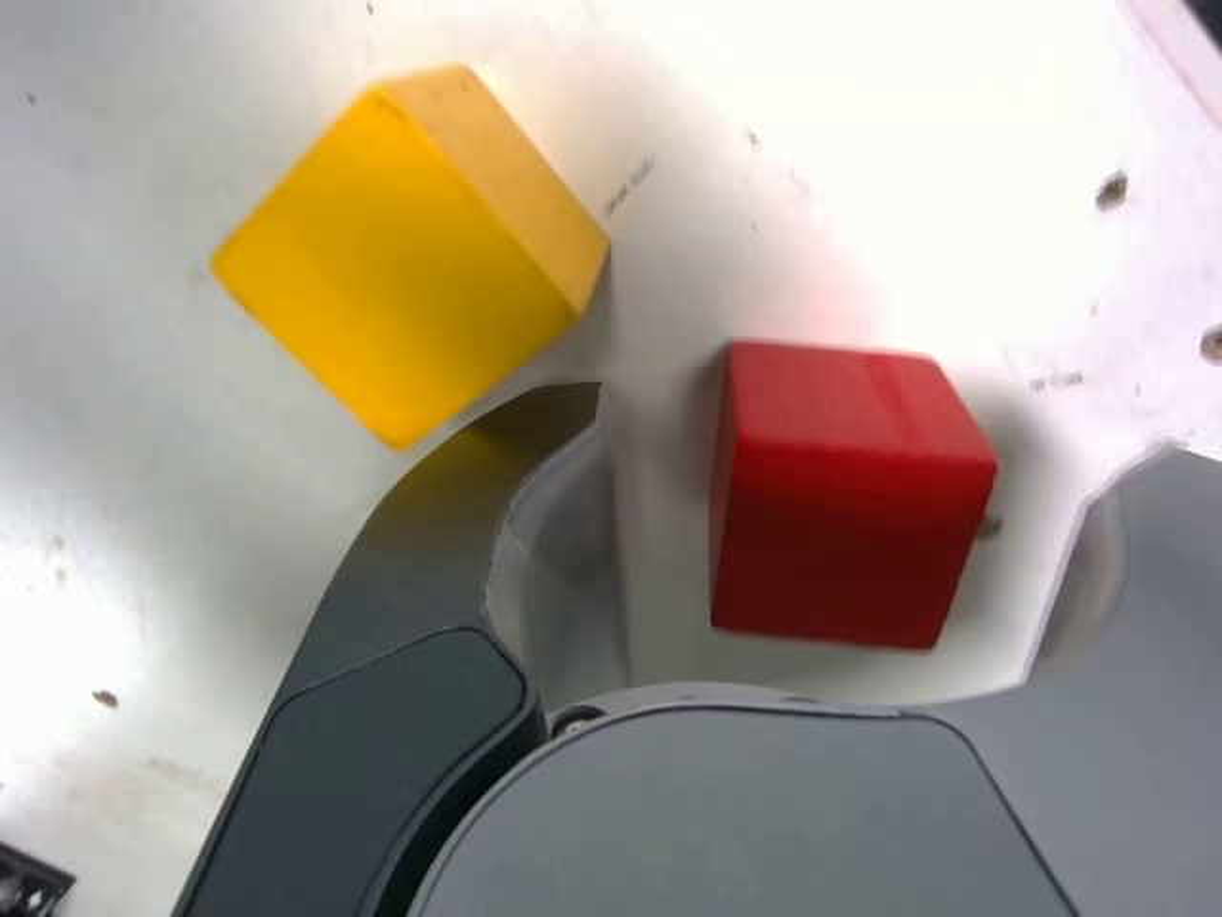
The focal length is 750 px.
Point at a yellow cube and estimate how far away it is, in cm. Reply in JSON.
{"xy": [413, 249], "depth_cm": 10.3}
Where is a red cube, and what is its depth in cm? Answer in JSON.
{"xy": [841, 490], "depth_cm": 10.9}
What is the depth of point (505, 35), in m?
0.123
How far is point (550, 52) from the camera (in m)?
0.124
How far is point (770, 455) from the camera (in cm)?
10.9
